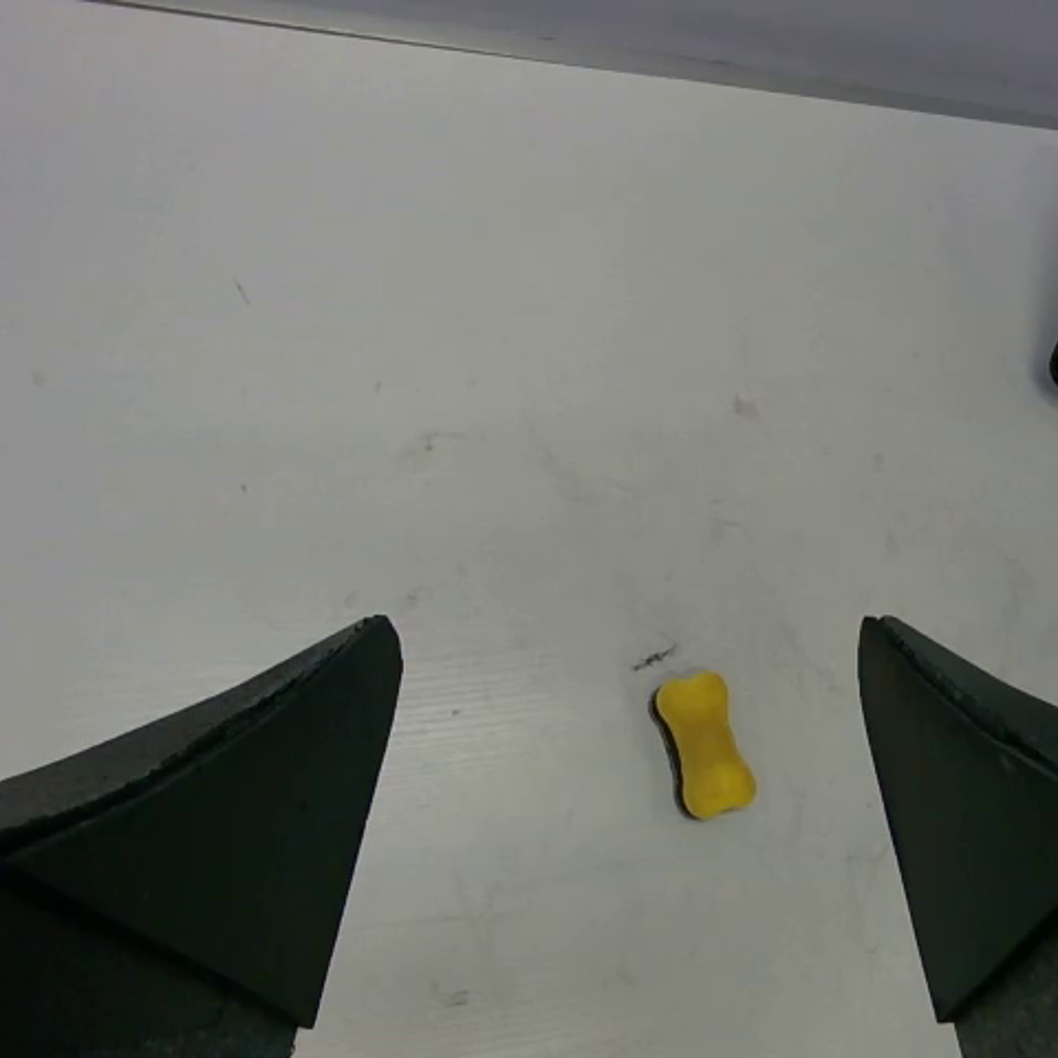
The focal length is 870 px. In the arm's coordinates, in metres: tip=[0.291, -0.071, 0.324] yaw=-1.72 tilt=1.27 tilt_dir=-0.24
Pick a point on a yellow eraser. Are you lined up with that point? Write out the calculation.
Yellow eraser: at (715, 776)
Spot straight below the gripper: (470, 791)
Gap right in the picture ≈ 0.120 m
Gap up in the picture ≈ 0.010 m
Picture right, in the arm's axes = (cos(yaw), sin(yaw)) = (cos(-1.72), sin(-1.72)) = (-0.149, -0.989)
Picture up, in the arm's axes = (-sin(yaw), cos(yaw)) = (0.989, -0.149)
Move = gap right × picture right + gap up × picture up = 0.120 × (-0.149, -0.989) + 0.010 × (0.989, -0.149) = (-0.008, -0.120) m
Goal = tip + move = (0.291, -0.071) + (-0.008, -0.120) = (0.283, -0.191) m
Distance to move = √((-0.008)² + (-0.120)²) = 0.120 m
Lined up (within 0.02 m)? 0.120 ≥ 0.02, so no
